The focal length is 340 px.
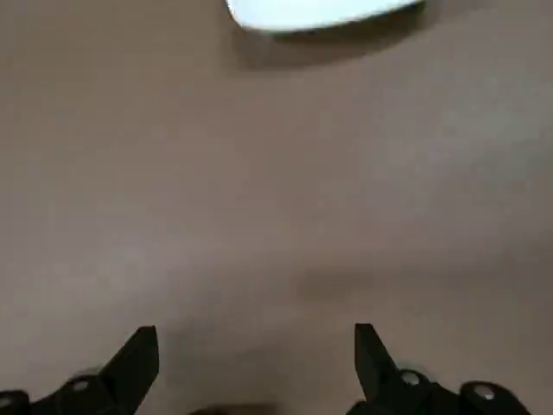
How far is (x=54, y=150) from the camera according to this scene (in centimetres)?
27.0

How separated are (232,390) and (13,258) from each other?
8.32 inches

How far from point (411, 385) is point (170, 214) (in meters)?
0.202

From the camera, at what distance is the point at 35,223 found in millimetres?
273

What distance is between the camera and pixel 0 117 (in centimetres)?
28.0

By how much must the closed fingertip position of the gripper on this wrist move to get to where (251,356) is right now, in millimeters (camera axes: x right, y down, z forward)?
(-10, 50, 81)

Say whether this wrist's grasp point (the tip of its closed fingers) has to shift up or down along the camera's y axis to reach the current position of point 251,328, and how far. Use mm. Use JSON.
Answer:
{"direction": "down", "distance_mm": 31}

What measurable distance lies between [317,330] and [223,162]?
13.5cm

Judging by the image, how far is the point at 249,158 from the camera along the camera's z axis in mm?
240

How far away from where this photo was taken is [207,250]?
0.803 feet

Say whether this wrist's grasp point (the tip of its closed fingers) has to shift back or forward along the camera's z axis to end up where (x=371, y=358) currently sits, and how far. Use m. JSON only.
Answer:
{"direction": "back", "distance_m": 0.046}

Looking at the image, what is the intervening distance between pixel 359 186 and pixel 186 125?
13.4 cm

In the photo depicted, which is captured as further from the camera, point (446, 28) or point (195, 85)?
point (195, 85)

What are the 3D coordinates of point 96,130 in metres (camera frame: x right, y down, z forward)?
(-0.144, -0.062, 0.263)

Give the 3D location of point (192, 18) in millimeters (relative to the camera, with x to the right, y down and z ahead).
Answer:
(-64, -143, 250)

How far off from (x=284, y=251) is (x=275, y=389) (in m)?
0.097

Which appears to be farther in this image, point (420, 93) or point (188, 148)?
point (188, 148)

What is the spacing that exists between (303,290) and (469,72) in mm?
180

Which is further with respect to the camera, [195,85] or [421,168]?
[195,85]

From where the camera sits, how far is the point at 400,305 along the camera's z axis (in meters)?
0.219

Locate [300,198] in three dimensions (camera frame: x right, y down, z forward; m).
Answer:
(0.016, -0.007, 0.233)

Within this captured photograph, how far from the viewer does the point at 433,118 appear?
0.715ft

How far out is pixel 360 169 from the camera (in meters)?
0.225

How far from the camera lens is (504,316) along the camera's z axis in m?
0.207

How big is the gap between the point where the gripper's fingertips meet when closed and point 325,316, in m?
0.085
